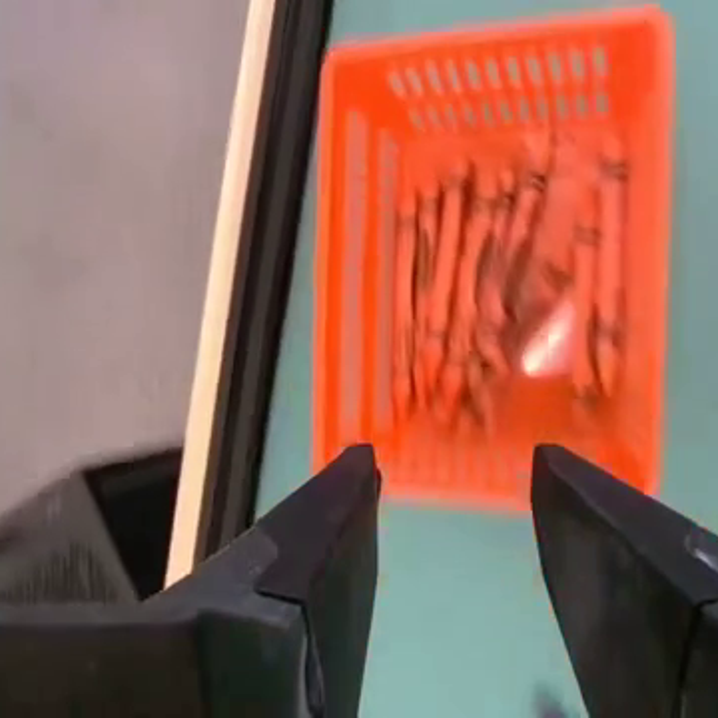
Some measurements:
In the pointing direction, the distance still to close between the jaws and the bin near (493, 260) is 6.7 inches.
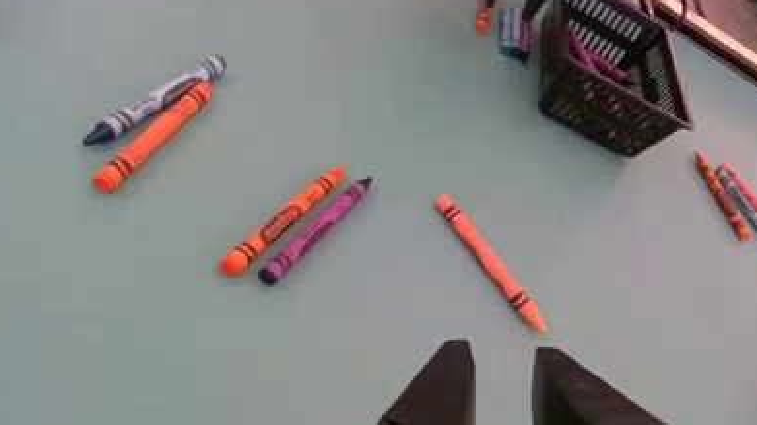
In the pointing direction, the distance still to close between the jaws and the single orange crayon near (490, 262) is 8.5 inches.
